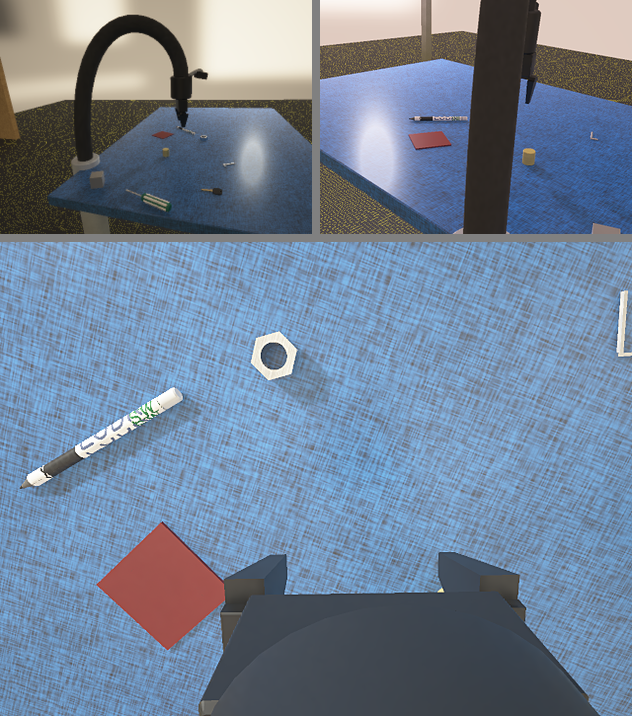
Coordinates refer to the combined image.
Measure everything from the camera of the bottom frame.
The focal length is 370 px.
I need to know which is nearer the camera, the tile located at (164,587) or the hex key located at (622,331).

The hex key.

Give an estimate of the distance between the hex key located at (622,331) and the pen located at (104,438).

About 33.4 centimetres.

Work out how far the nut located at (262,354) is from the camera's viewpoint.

About 23.4 centimetres.

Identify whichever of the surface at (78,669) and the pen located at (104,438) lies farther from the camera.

The surface at (78,669).

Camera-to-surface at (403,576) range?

About 26.3 centimetres.

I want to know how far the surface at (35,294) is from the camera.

About 25.3 centimetres.

